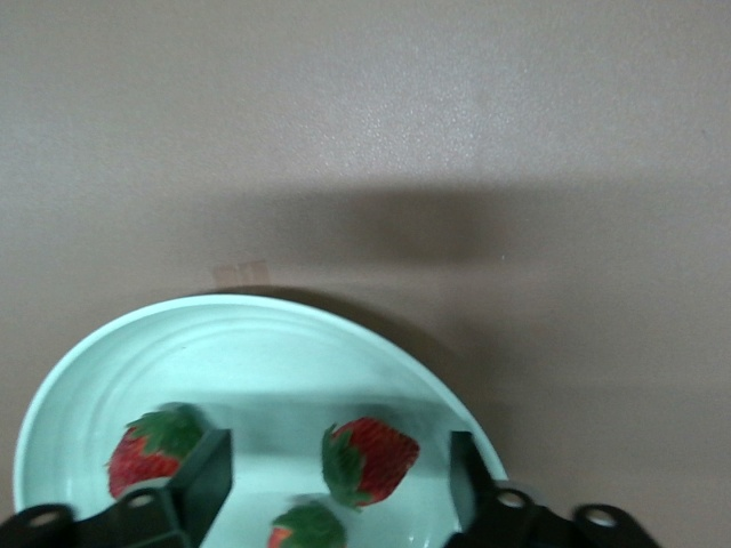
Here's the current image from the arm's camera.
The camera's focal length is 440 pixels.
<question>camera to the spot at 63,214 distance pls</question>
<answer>7.0 in</answer>
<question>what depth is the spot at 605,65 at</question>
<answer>5.6 in</answer>
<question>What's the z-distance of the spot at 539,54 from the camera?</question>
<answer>5.6 in</answer>
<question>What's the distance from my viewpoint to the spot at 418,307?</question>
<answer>6.6 in</answer>
